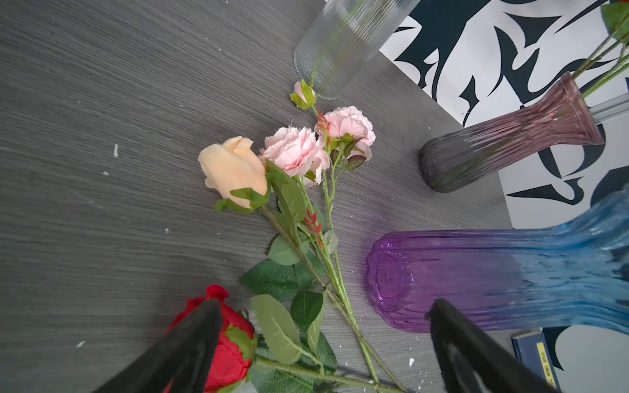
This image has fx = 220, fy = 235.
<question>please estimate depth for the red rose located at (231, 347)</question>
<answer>13.7 cm</answer>
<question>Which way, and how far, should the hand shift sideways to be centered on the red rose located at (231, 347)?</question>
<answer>5.6 cm left</answer>
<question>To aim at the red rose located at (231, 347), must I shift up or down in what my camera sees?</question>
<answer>down</answer>
